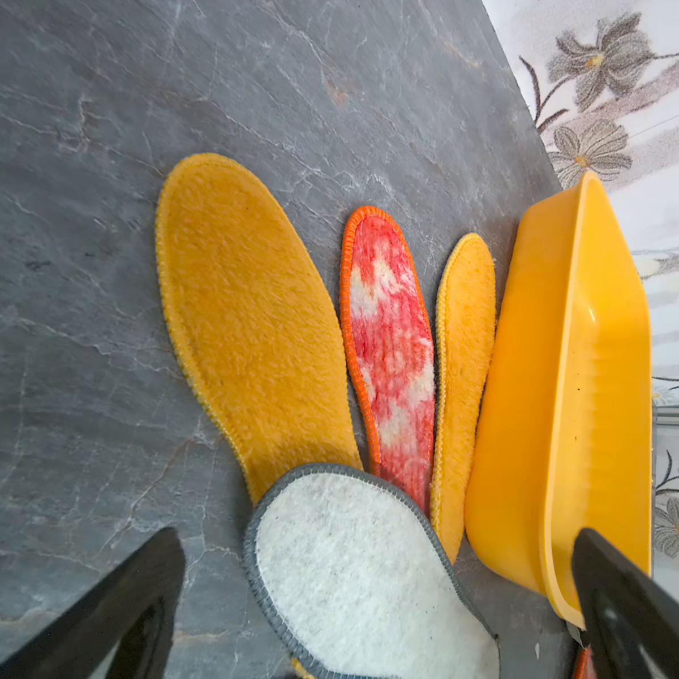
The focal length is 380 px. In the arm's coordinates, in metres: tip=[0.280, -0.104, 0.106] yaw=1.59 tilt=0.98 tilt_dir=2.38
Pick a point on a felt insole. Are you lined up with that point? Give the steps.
Felt insole: pixel (358, 564)
Where the gripper would land, going straight down: (220, 490)
Gap right in the image ≈ 0.059 m
Gap up in the image ≈ -0.037 m
Image right, in the arm's axes = (cos(yaw), sin(yaw)) = (cos(1.59), sin(1.59)) = (-0.019, 1.000)
Image up, in the arm's axes = (-sin(yaw), cos(yaw)) = (-1.000, -0.019)
Move = gap right × image right + gap up × image up = 0.059 × (-0.019, 1.000) + (-0.037) × (-1.000, -0.019) = (0.036, 0.060) m
Goal = tip + move = (0.280, -0.104) + (0.036, 0.060) = (0.316, -0.044) m
Length of the move = √(0.036² + 0.060²) = 0.070 m
Lined up (within 0.02 m)? 0.070 ≥ 0.02, so no
